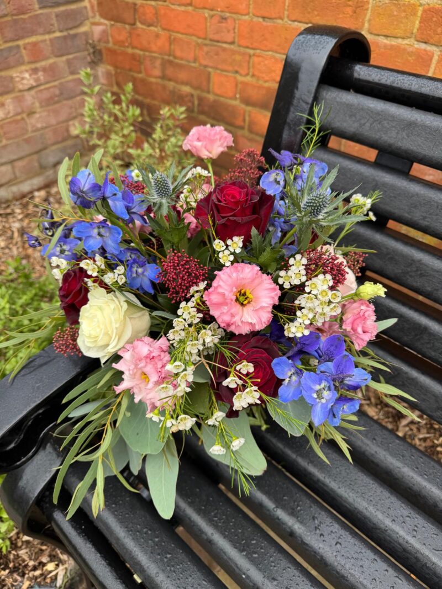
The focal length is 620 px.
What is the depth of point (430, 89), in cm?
78.3
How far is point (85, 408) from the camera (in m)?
0.745
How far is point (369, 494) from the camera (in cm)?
79.3
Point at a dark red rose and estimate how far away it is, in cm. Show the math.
Position in the image: (253, 356)
Edge pixels: (222, 401), (269, 339)
Size in the image = sqrt((269 - 222)^2 + (401 - 339)^2) = 78 px
Actual size: about 8.4 cm
Distance from the camera = focal length * actual size / size in the image = 620 * 8.4 / 78 = 66.8 cm
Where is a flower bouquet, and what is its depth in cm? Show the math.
Position in the image: (208, 310)
Edge pixels: (54, 493), (334, 178)
Size in the image = sqrt((334 - 54)^2 + (493 - 178)^2) = 421 px
Actual size: about 48.1 cm
Distance from the camera = focal length * actual size / size in the image = 620 * 48.1 / 421 = 70.8 cm
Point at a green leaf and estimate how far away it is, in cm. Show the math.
Position in the image: (163, 478)
Edge pixels: (162, 517), (168, 438)
Size in the image = sqrt((168 - 162)^2 + (517 - 438)^2) = 79 px
Actual size: about 9.6 cm
Distance from the camera = focal length * actual size / size in the image = 620 * 9.6 / 79 = 75.3 cm
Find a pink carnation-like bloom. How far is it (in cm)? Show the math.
Position in the image: (144, 370)
Edge pixels: (146, 335), (148, 410)
Size in the image = sqrt((148 - 146)^2 + (410 - 335)^2) = 75 px
Actual size: about 8.2 cm
Distance from the camera = focal length * actual size / size in the image = 620 * 8.2 / 75 = 67.8 cm
